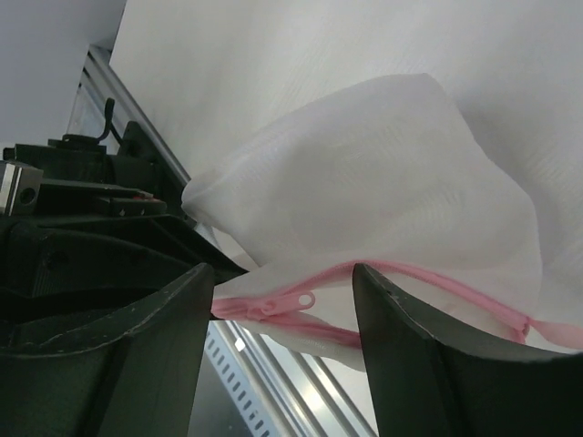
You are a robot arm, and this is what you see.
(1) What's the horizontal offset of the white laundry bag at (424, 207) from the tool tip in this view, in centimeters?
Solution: right: 6.8
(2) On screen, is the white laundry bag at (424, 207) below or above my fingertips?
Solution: Above.
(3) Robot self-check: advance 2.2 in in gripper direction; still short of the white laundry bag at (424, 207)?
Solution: No.
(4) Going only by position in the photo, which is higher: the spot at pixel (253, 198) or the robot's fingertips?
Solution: The spot at pixel (253, 198).
